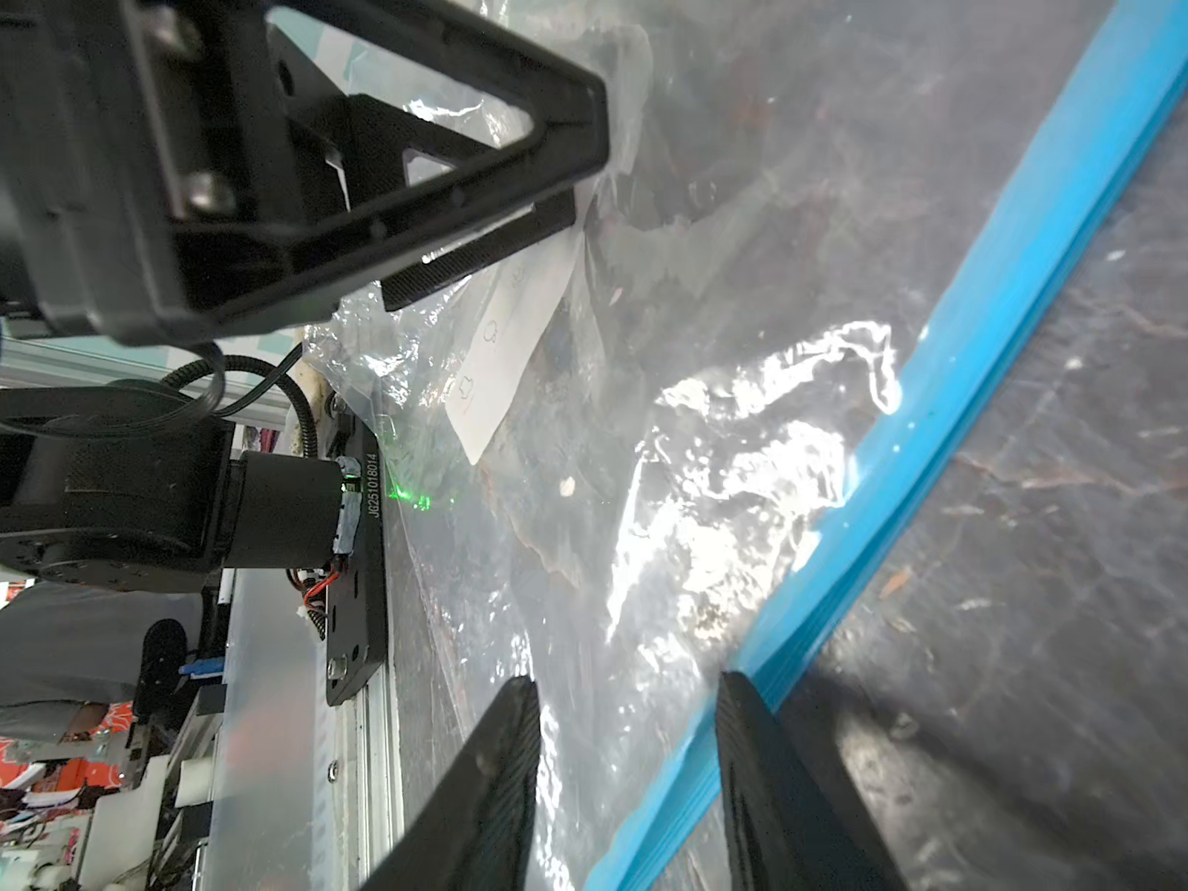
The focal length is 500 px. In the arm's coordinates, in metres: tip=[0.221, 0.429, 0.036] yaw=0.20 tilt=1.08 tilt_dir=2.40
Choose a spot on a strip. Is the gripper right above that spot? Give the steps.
Strip: at (1152, 44)
Where the gripper would land: (702, 695)
Gap right in the picture ≈ 0.093 m
Gap up in the picture ≈ 0.089 m
Picture right, in the arm's axes = (cos(yaw), sin(yaw)) = (cos(0.20), sin(0.20)) = (0.980, 0.199)
Picture up, in the arm's axes = (-sin(yaw), cos(yaw)) = (-0.199, 0.980)
Move = gap right · picture right + gap up · picture up = 0.093 · (0.980, 0.199) + 0.089 · (-0.199, 0.980) = (0.073, 0.106) m
Target = tip + move = (0.221, 0.429) + (0.073, 0.106) = (0.294, 0.535) m
Distance to move = √(0.073² + 0.106²) = 0.129 m
Lined up (within 0.02 m)? 0.129 ≥ 0.02, so no
